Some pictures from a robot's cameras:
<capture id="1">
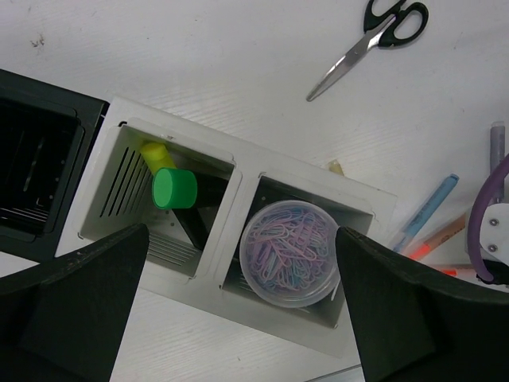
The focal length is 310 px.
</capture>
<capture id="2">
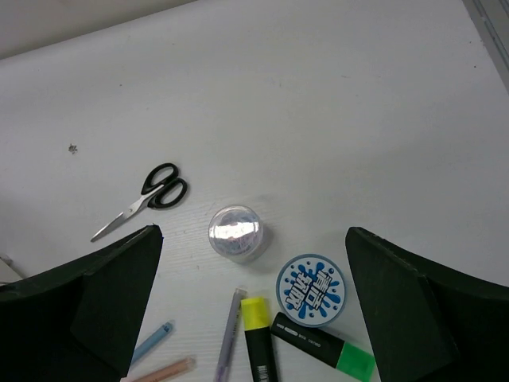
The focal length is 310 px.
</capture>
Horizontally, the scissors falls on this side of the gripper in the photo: left
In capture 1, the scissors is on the right.
